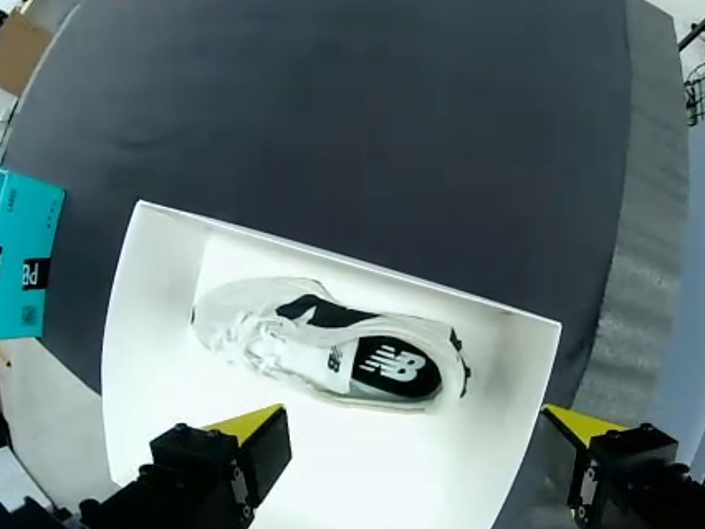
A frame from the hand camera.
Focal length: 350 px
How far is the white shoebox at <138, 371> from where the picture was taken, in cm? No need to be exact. around 33 centimeters
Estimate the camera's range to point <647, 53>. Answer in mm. around 340 millimeters
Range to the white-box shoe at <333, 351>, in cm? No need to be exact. around 29 centimeters
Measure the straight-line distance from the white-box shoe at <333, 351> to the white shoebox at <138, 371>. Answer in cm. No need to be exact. around 24 centimeters
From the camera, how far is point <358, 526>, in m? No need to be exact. around 0.35 meters
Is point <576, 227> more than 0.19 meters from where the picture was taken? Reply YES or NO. YES
